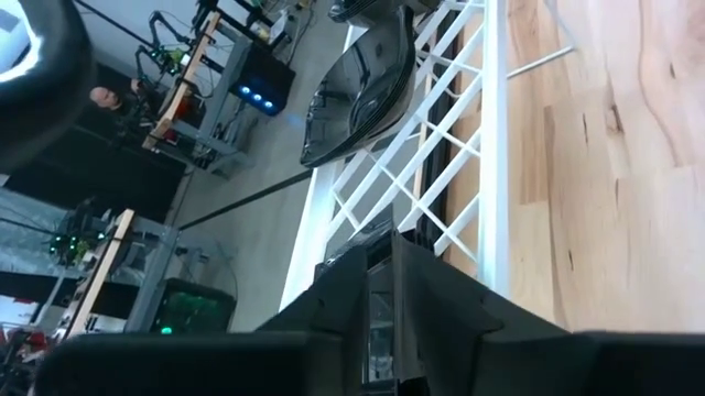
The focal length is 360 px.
Q: Straight-line distance, gripper fingertips to the white rack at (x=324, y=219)? Measure in centimeters. Tell me briefly.
A: Close to 13.4 centimeters.
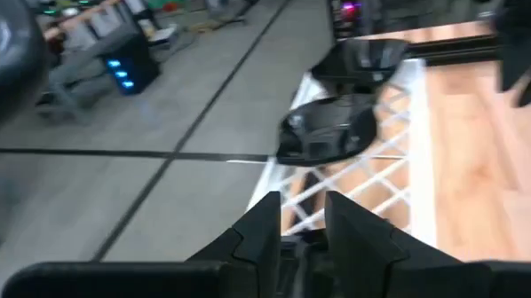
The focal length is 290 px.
Q: Straight-line distance, gripper fingertips to the white rack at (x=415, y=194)? Measure in centimeters. Tell me briefly.
A: Close to 14.5 centimeters.
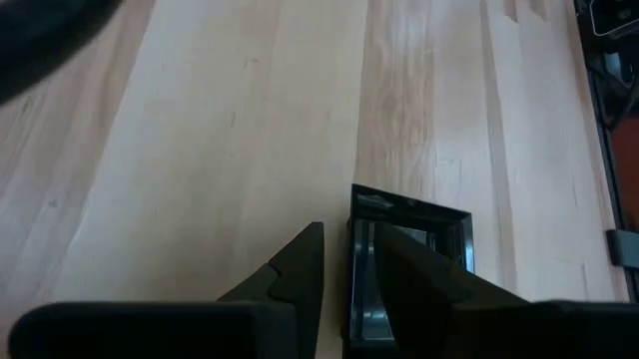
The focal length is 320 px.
Q: Straight-line distance, gripper fingertips to the small black square dish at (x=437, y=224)? Measure in centimeters. Tell me briefly.
A: Close to 4.1 centimeters.
